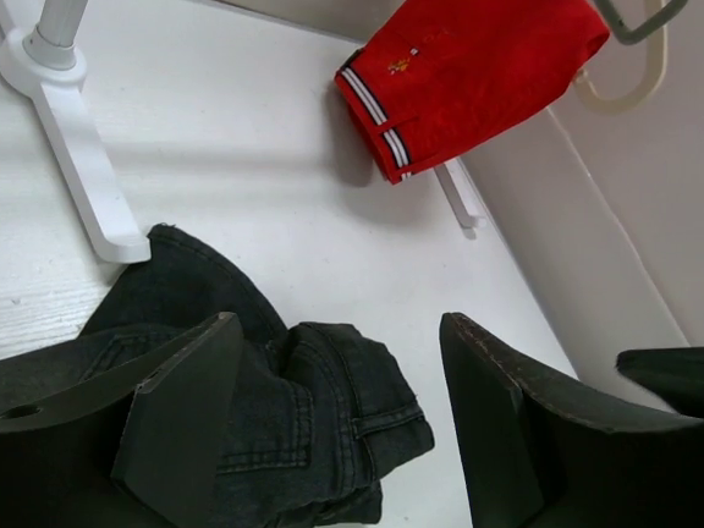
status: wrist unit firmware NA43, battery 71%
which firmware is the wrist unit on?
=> The wrist unit is on firmware NA43.
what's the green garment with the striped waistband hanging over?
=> The garment with the striped waistband is red, not green, and it's draped over a rack.
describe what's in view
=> Dark denim trousers lie crumpled on a white surface between black gripper fingers, with a red garment with a striped waistband draped on a rack above.
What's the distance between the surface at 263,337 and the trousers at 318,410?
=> 121 mm
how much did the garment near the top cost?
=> Can't tell from the photo.
